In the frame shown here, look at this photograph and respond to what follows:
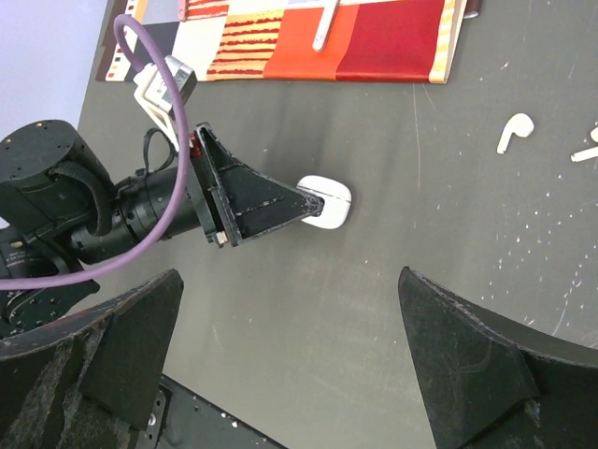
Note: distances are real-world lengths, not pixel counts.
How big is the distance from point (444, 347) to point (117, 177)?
1.791 feet

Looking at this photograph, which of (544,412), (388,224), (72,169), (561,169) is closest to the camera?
(544,412)

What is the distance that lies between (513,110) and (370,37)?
0.15 meters

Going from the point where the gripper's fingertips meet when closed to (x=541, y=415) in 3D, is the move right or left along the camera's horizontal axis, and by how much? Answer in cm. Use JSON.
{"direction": "right", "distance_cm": 4.7}

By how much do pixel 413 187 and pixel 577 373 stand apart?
0.905ft

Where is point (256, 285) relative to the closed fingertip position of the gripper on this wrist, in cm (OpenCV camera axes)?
(-4.1, 4.2, 24.2)

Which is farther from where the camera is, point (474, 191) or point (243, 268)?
point (243, 268)

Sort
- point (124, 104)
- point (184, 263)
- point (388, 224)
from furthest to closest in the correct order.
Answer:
point (124, 104) > point (184, 263) > point (388, 224)

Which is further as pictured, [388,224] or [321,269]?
[321,269]

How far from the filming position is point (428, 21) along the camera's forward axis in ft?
1.05

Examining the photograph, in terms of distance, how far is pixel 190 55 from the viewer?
0.49 meters

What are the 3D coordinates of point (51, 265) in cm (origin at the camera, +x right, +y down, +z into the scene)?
(-18.8, 2.9, 27.5)

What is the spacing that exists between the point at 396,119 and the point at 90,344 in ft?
1.03

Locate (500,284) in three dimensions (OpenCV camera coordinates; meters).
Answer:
(0.154, 0.044, 0.277)

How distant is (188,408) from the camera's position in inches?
16.32

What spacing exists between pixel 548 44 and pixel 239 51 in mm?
318

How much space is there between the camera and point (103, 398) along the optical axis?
0.09 meters

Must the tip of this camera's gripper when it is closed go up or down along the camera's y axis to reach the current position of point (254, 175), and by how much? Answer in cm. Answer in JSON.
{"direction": "up", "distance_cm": 6.3}

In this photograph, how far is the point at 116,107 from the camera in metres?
0.56

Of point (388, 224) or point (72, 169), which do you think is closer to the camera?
point (72, 169)

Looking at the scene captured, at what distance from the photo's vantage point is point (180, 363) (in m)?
0.43

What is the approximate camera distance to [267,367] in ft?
1.22

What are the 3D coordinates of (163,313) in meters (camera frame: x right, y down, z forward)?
(-0.047, 0.030, 0.128)

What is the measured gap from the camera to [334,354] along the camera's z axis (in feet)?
1.11

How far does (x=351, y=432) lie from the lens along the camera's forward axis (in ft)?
1.05

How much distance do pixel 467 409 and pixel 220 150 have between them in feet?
0.81

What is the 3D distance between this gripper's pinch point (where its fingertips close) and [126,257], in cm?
16.9
